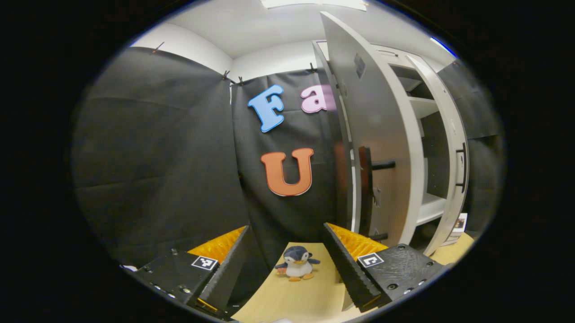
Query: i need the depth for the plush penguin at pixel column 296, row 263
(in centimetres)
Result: 44.2 centimetres, roughly.
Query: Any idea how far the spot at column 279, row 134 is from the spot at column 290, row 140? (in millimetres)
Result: 81 millimetres or so.
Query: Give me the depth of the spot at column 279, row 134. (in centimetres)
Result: That's 87.4 centimetres.
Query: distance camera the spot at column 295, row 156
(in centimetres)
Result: The spot at column 295, row 156 sits about 86.4 centimetres away.
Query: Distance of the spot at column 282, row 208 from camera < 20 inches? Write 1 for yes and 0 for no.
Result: 0
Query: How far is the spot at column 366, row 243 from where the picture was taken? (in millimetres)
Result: The spot at column 366, row 243 sits about 87 millimetres away.
